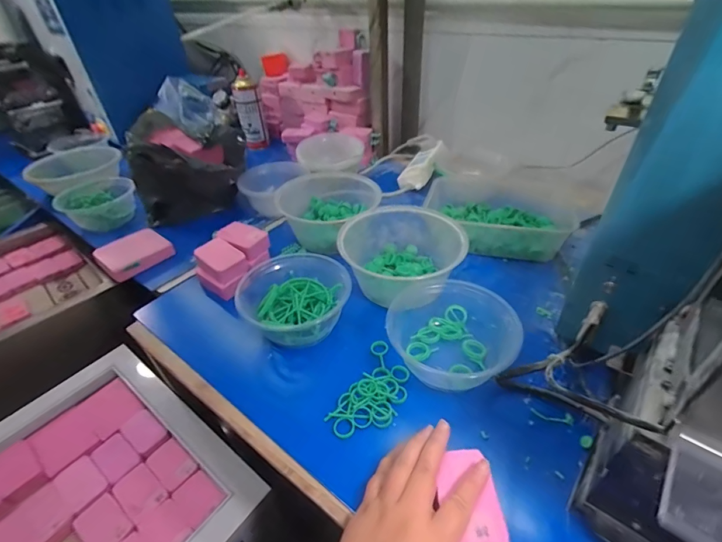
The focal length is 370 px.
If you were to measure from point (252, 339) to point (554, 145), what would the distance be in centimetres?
68.7

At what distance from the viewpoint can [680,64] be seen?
0.841 feet

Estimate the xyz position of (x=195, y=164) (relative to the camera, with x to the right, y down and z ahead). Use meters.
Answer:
(-0.268, -0.172, 0.594)

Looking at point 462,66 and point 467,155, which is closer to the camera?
point 462,66

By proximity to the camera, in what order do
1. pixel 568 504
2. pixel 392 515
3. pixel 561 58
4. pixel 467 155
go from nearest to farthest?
pixel 392 515 < pixel 568 504 < pixel 561 58 < pixel 467 155

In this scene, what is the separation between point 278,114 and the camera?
1015mm

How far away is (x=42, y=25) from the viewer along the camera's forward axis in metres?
0.941

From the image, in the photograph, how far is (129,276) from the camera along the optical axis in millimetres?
577

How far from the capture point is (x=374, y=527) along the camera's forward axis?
0.271 m

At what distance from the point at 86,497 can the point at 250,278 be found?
36.2 centimetres

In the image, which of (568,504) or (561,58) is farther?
(561,58)

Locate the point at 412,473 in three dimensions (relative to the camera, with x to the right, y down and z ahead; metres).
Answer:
(0.041, 0.159, 0.288)

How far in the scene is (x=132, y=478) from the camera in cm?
49.7

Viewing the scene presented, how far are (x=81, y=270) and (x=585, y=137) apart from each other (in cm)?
107.4

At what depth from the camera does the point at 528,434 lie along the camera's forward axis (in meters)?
0.352

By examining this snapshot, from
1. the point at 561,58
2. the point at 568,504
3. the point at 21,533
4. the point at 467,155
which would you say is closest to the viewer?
the point at 568,504

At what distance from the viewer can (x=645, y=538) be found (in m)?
0.268

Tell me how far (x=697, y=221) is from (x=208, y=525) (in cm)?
57.7

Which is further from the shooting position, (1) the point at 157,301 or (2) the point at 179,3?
(2) the point at 179,3

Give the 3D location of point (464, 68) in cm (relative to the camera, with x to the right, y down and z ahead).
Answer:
(21.2, -41.7, 75.6)

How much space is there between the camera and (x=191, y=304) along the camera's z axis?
508 mm

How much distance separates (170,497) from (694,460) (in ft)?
1.796

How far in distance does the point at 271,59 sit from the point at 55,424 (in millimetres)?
920
